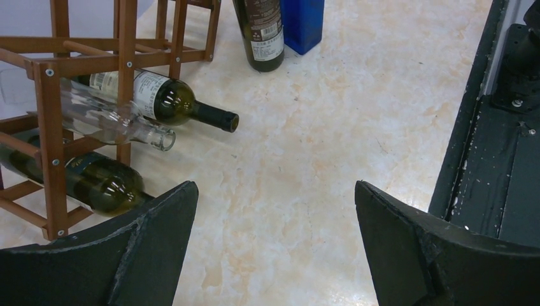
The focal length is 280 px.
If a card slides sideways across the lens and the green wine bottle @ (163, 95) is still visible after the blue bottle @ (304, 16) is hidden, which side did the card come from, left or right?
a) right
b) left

a) right

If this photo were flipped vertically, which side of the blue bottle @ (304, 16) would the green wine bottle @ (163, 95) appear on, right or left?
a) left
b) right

a) left

